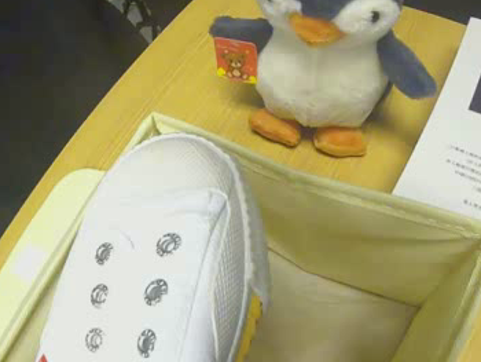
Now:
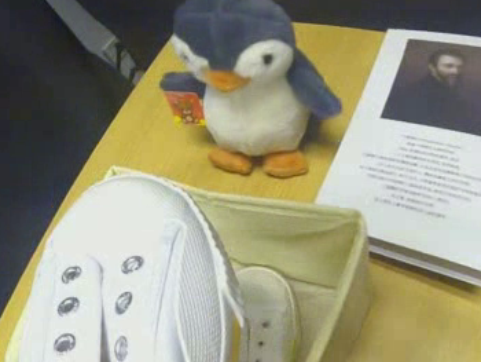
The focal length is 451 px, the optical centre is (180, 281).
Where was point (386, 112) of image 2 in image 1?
[475, 105]
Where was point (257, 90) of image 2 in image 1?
[344, 51]
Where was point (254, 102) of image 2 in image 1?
[334, 65]
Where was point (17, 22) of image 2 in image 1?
out of view
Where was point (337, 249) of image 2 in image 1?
[446, 260]
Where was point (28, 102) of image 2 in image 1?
[30, 44]
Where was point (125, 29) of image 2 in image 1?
out of view
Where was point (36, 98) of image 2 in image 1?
[40, 40]
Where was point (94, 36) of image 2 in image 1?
out of view
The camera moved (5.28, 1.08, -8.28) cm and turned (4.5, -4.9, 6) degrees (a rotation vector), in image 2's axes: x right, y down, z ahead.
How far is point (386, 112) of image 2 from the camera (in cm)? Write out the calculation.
Same point in image 1: (475, 105)
Lens distortion: too large to triangulate
Estimated depth ≈ 35.0 cm
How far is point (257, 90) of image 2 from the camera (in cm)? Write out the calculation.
Same point in image 1: (344, 51)
Lens distortion: too large to triangulate
Estimated depth ≈ 34.7 cm
